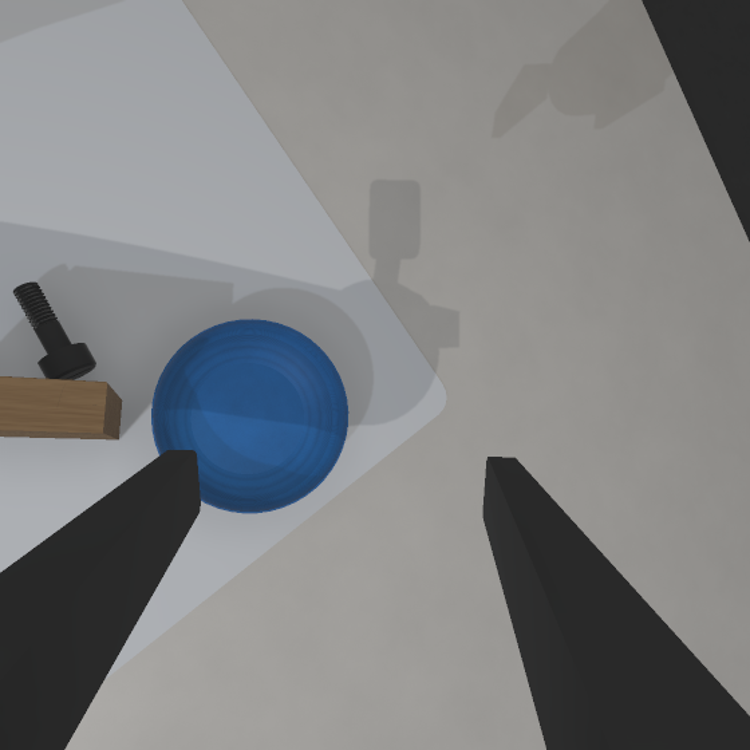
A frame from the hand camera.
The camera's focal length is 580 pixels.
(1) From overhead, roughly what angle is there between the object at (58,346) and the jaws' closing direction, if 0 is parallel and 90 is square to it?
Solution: 59°
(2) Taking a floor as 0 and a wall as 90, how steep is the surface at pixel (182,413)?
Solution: 31°
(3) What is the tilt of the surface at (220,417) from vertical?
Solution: 90°
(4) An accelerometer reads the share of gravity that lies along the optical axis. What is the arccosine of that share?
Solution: 20°
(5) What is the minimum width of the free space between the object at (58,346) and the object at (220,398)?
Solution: 0.043 metres
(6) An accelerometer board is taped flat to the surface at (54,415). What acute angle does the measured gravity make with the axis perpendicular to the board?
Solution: 0°
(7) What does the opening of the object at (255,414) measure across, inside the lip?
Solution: 0.127 metres
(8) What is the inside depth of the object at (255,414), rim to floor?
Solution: 0.033 metres
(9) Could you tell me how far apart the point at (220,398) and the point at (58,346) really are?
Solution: 0.107 metres
